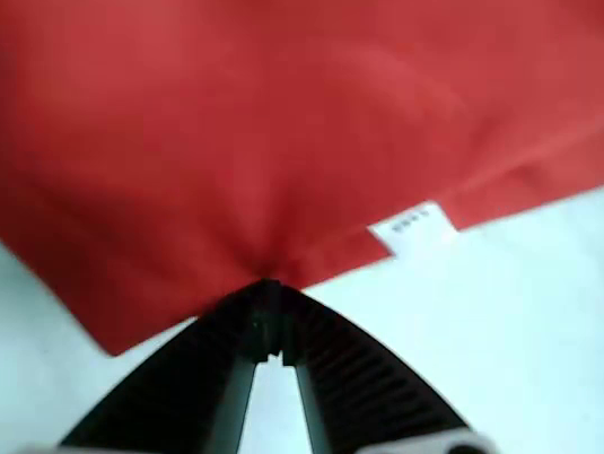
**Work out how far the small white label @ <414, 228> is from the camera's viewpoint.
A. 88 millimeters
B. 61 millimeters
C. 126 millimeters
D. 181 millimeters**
C

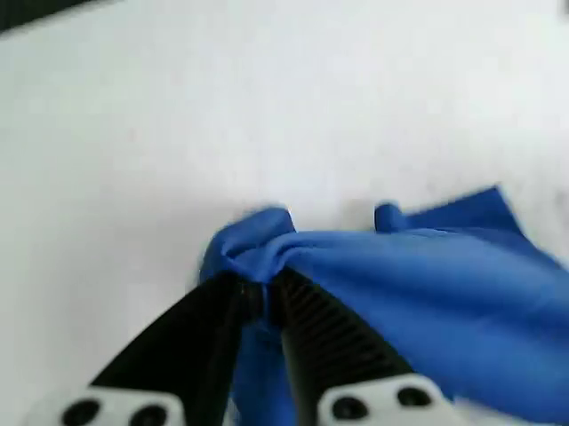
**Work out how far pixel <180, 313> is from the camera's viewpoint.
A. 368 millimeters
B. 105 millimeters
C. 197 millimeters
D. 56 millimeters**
B

